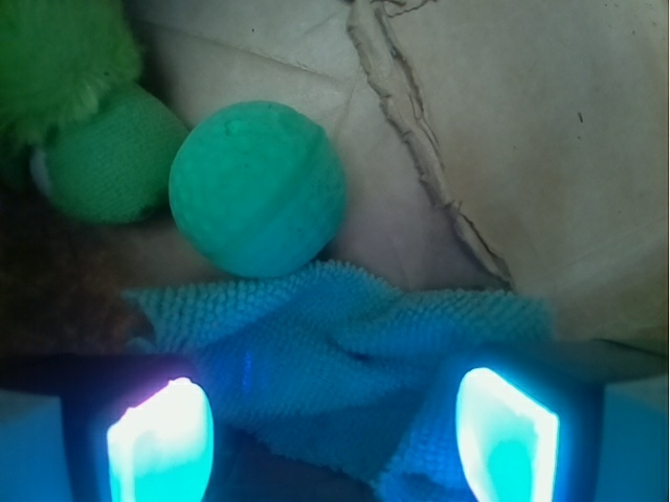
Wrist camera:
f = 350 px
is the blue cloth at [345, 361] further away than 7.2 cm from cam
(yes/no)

Yes.

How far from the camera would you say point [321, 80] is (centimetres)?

11 cm.

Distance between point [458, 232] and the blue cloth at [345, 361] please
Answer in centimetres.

6 cm.

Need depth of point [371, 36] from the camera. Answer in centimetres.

10 cm.

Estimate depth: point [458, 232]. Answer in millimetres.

120 mm.

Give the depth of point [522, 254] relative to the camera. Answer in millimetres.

122 mm.

